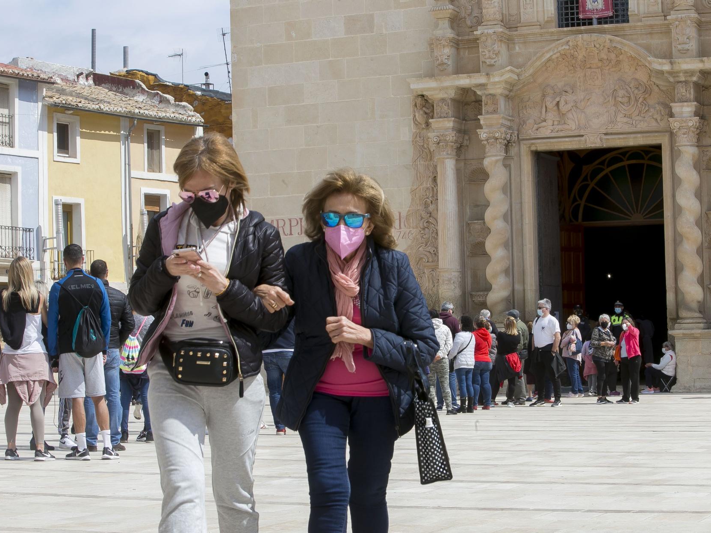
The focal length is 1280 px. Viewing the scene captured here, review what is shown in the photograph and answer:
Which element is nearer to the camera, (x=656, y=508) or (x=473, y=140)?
(x=656, y=508)

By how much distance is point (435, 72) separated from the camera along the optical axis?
23333 mm

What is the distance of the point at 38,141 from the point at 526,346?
78.0 ft

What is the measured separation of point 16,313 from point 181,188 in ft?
22.1

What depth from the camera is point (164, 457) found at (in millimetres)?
5190

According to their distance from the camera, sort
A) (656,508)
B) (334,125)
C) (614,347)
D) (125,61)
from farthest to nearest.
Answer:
(125,61), (334,125), (614,347), (656,508)

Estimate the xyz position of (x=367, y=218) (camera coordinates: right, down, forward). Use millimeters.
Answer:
(51, -215, 5684)

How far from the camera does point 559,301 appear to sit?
2462cm

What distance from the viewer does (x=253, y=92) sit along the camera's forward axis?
2525 centimetres

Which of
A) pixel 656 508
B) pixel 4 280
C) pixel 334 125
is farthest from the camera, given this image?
pixel 4 280

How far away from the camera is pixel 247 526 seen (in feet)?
17.8

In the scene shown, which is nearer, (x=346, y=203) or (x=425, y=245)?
(x=346, y=203)

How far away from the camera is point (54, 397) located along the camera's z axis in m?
24.3

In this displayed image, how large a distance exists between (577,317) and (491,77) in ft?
14.7

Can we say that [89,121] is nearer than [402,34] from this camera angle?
No

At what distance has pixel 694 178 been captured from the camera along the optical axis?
21.4 metres

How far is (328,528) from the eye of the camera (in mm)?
5250

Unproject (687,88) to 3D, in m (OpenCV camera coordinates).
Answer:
(5.62, -3.02, 21.51)

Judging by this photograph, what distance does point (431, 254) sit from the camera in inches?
927

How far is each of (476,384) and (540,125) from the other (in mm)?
6237

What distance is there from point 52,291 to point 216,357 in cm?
657

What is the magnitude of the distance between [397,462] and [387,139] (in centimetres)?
1310

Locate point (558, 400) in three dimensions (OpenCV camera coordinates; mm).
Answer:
(3137, 2072, 19702)
